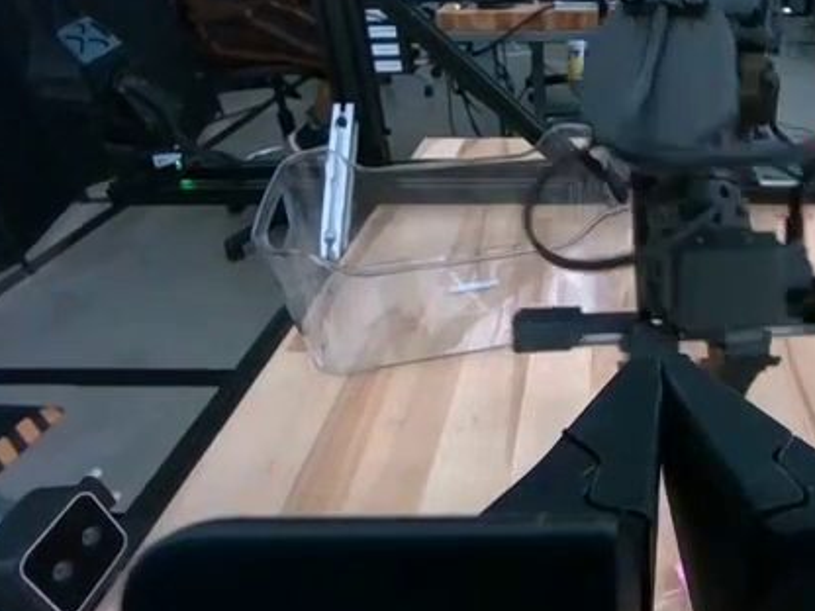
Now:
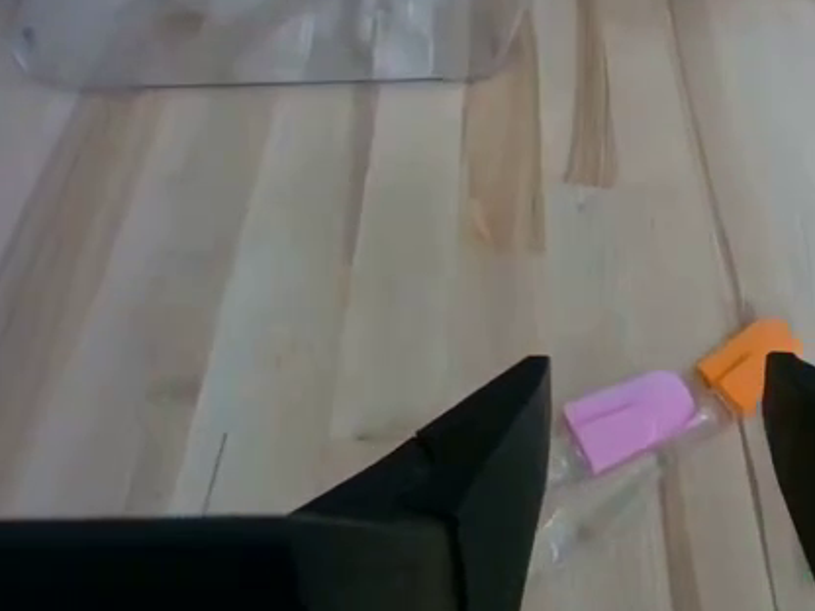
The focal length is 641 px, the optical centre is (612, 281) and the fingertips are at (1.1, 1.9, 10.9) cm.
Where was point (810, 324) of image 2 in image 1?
out of view
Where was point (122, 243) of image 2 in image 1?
[363, 464]
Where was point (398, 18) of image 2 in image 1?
[545, 304]
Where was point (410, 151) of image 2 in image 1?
[553, 389]
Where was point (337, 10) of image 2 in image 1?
[505, 304]
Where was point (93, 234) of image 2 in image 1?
[346, 459]
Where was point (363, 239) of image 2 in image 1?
[518, 451]
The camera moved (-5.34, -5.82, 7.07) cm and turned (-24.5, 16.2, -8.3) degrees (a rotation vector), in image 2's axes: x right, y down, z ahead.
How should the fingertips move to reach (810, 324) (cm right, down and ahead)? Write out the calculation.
Match in image 1: out of view, so can't triangulate
Depth ≈ 34.0 cm
Right of the camera = (x - centre x) * depth / focal length = (810 - 612) * 34.0 / 641 = 10.5 cm
Down from the camera = (y - centre y) * depth / focal length = (324 - 281) * 34.0 / 641 = 2.3 cm
Offset = (right, down, depth) - fingertips = (10.5, 2.3, 34.0) - (1.1, 1.9, 10.9) = (9.4, 0.4, 23.1) cm
Is that point where the fingertips would close? no
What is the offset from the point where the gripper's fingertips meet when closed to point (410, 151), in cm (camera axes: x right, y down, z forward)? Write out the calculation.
Match in image 1: (553, 389)
Lens distortion: small
With the camera's turn undone = (553, 389) rotated by (24.5, -16.2, 8.3) degrees = (358, 81)
Disparity in y = 81 - 151 = -70 px
Pixels from centre = 81 - 281 = -200 px
Depth = (focal length * move down - pixels from centre * move ahead) / disparity = (641 * (-5.82) - (-200) * 7.07) / (-70) = (-3730.62 - (-1414)) / (-70) = -2316.62 / (-70) = 33.1 cm
Right of the camera = (x - centre x) * depth / focal length = (410 - 612) * 33.1 / 641 = -10.4 cm
Down from the camera = (y - centre y) * depth / focal length = (151 - 281) * 33.1 / 641 = -6.7 cm
Offset = (right, down, depth) - fingertips = (-10.4, -6.7, 33.1) - (1.1, 1.9, 10.9) = (-11.5, -8.6, 22.2) cm
Is that point where the fingertips would close? no
